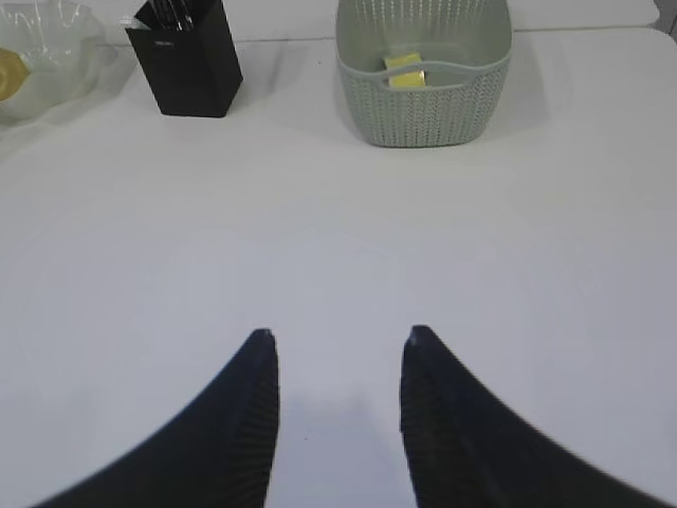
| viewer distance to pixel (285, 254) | 42.9 cm |
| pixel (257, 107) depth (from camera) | 56.0 cm |
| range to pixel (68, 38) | 65.3 cm |
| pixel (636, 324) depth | 35.9 cm |
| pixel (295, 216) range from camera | 45.5 cm |
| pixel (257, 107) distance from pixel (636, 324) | 40.6 cm |
